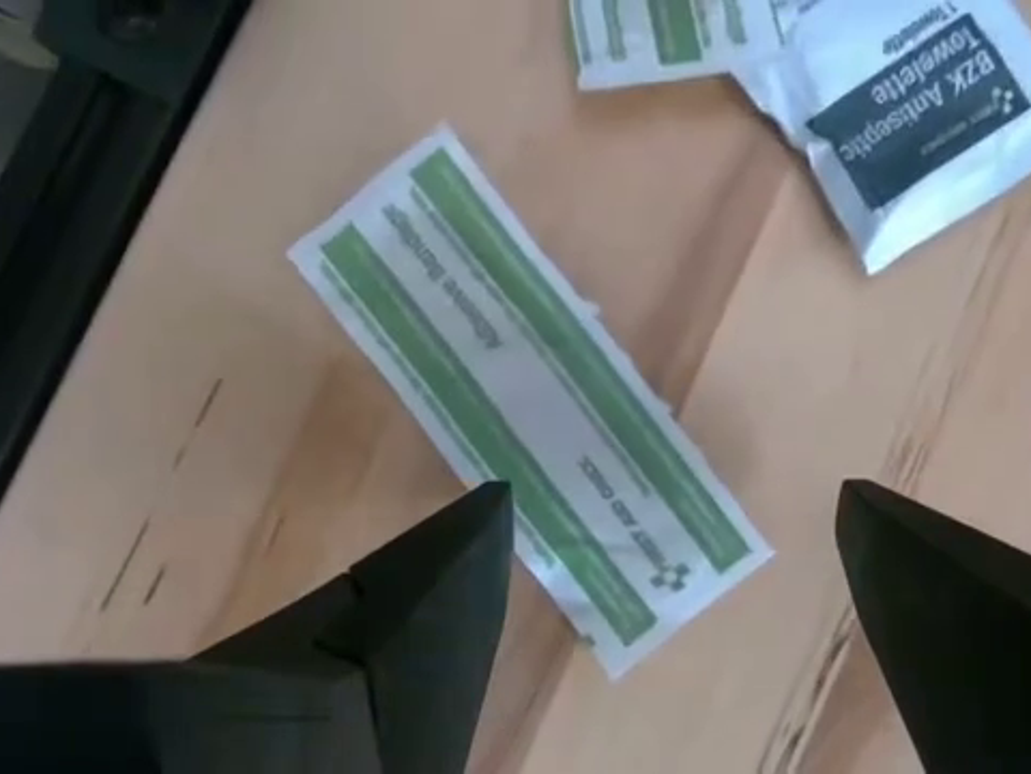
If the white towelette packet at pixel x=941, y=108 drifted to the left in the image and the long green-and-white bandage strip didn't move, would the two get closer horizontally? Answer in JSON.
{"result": "yes"}
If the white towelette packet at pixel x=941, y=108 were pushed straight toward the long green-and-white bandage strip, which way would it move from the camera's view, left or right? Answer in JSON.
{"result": "left"}
